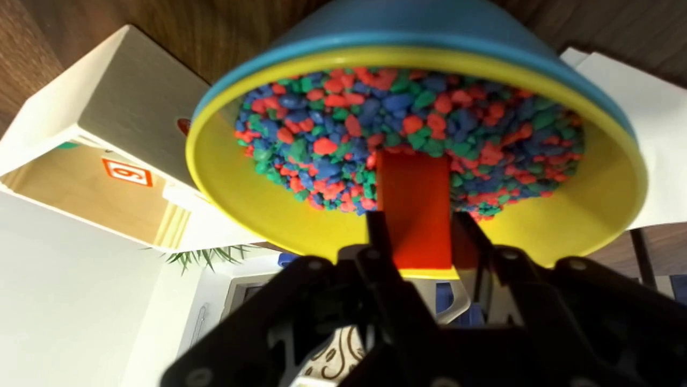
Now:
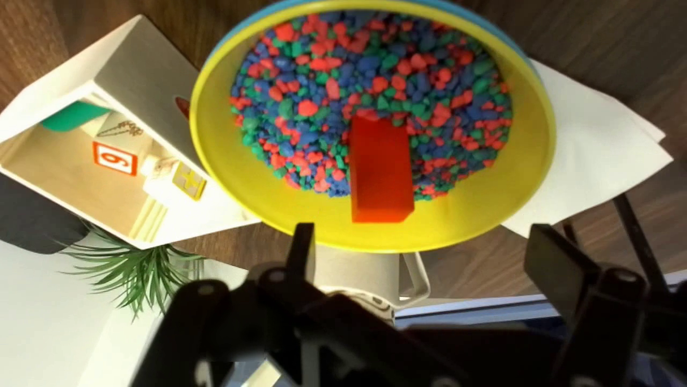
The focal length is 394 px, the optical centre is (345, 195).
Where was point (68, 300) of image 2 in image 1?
[122, 254]
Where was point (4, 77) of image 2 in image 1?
[4, 89]
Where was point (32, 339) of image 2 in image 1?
[94, 290]
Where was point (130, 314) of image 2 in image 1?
[180, 266]
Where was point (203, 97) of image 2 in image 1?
[199, 146]
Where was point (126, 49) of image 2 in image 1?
[114, 74]
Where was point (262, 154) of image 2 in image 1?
[280, 179]
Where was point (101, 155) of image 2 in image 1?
[113, 169]
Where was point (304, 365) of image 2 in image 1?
on the gripper
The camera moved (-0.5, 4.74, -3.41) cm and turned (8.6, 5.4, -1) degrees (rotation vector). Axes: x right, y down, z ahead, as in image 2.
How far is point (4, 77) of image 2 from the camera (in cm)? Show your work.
In image 1: (4, 89)
Lens distortion: small
With the camera's turn undone = (4, 89) rotated by (-8.6, -5.4, 1) degrees = (-53, 137)
Parallax in y = 137 - 77 = 60 px
Pixels from centre = 137 - 195 = -58 px
Depth = (focal length * move down - pixels from centre * move ahead) / parallax = (394 * 4.74 - (-58) * (-3.41)) / 60 = (1867.56 - 197.78) / 60 = 1669.78 / 60 = 27.8 cm
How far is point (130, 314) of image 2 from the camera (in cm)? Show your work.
In image 1: (180, 266)
Lens distortion: small
With the camera's turn undone = (180, 266) rotated by (-8.6, -5.4, 1) degrees = (125, 331)
Parallax in y = 331 - 314 = 17 px
Pixels from centre = 331 - 195 = 136 px
Depth = (focal length * move down - pixels from centre * move ahead) / parallax = (394 * 4.74 - 136 * (-3.41)) / 17 = (1867.56 - (-463.76)) / 17 = 2331.32 / 17 = 137.1 cm
